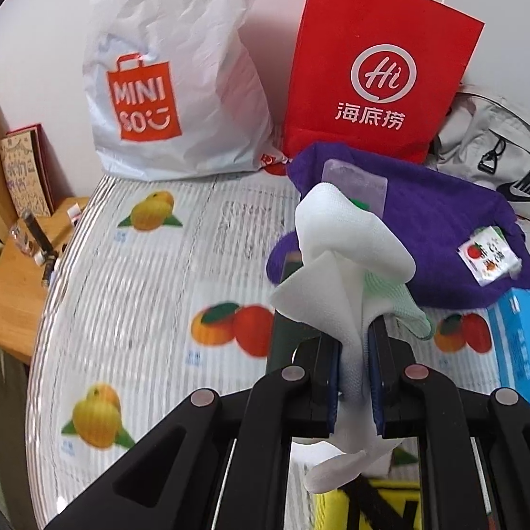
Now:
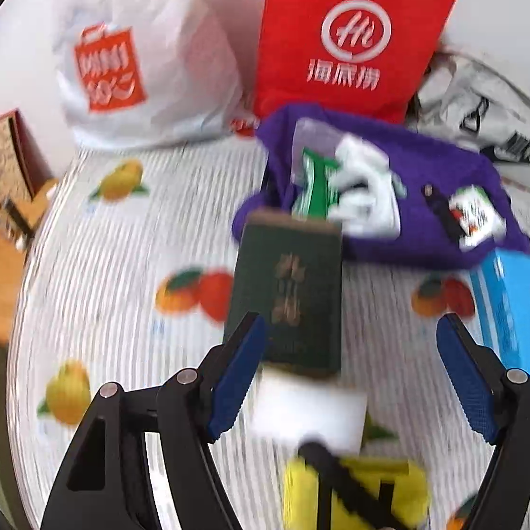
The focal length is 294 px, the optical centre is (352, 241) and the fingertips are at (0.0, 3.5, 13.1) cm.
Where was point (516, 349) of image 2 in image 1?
[529, 378]
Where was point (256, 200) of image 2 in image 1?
[291, 238]
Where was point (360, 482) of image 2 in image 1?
[387, 501]
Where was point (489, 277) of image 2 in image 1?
[505, 312]
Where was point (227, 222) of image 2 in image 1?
[261, 257]
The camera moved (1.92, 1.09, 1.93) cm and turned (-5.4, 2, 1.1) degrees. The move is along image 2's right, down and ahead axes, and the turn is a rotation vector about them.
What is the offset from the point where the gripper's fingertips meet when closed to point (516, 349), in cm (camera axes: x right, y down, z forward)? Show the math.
In image 1: (529, 378)
Lens distortion: too large to triangulate
Depth by eye ~ 23.4 cm
Right of the camera ~ 15.7 cm
Down from the camera ~ 10.3 cm
From the fingertips = (right, down, depth) - fingertips = (15.7, 10.3, 23.4) - (0.0, 3.5, 13.1) = (15.7, 6.8, 10.3) cm
Would the fingertips close on that exact spot? no
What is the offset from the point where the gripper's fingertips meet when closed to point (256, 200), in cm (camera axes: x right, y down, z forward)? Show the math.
In image 1: (291, 238)
Lens distortion: too large to triangulate
Depth by eye ~ 25.4 cm
Right of the camera ~ -8.7 cm
Down from the camera ~ -3.7 cm
From the fingertips = (right, down, depth) - fingertips = (-8.7, -3.7, 25.4) - (0.0, 3.5, 13.1) = (-8.7, -7.2, 12.3) cm
Would the fingertips close on that exact spot? no
